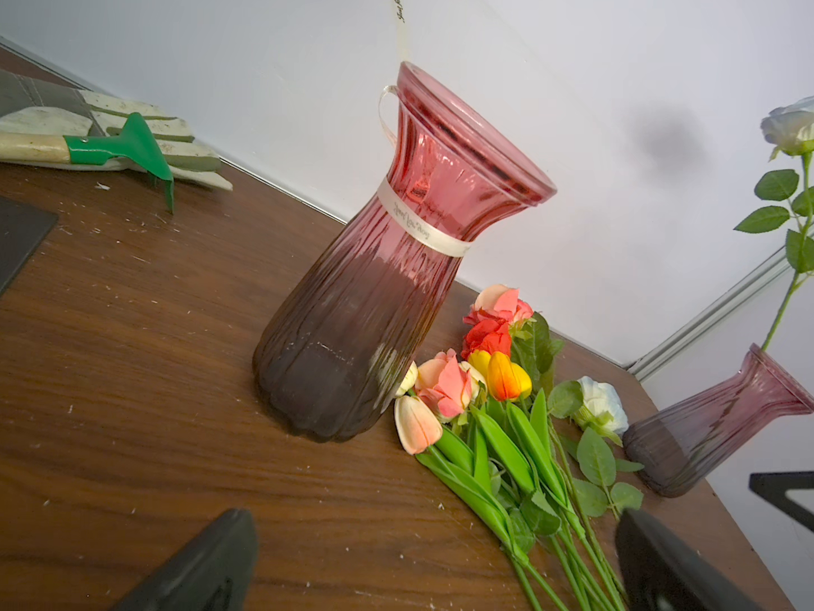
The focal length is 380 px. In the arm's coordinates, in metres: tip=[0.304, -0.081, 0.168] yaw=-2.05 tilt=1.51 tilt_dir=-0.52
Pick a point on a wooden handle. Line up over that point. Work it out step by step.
Wooden handle: pixel (43, 145)
Where the gripper would land: below the picture
Gap right in the picture ~ -0.254 m
Gap up in the picture ~ 0.230 m
Picture right, in the arm's axes = (cos(yaw), sin(yaw)) = (cos(-2.05), sin(-2.05)) = (-0.461, -0.887)
Picture up, in the arm's axes = (-sin(yaw), cos(yaw)) = (0.887, -0.461)
Move = gap right * picture right + gap up * picture up = -0.254 * (-0.461, -0.887) + 0.230 * (0.887, -0.461) = (0.321, 0.119) m
New position = tip + move = (0.304, -0.081) + (0.321, 0.119) = (0.625, 0.038) m
Length of the move = sqrt(0.321**2 + 0.119**2) = 0.342 m
Lined up to begin with (within 0.02 m)? 0.342 >= 0.02, so no
